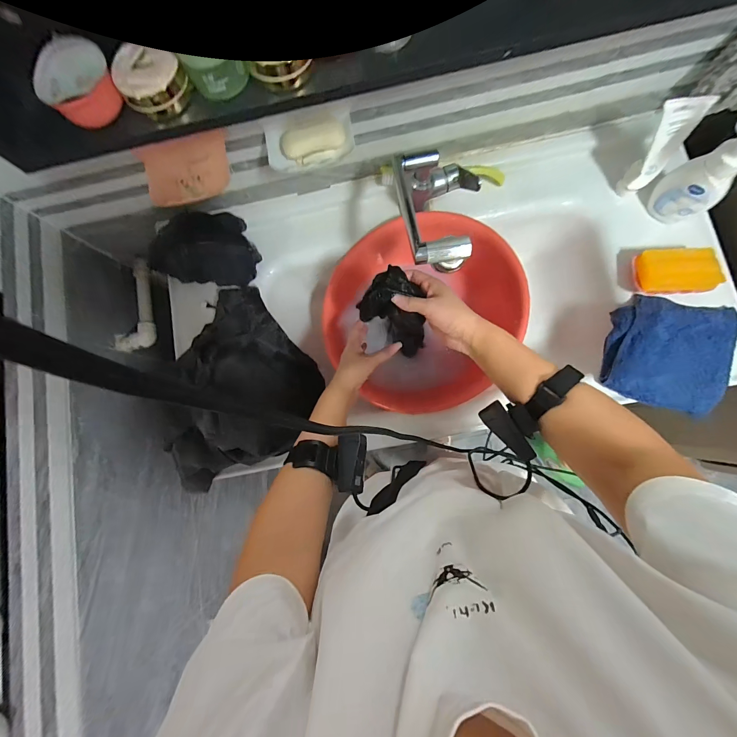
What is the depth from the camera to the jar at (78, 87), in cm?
35.1
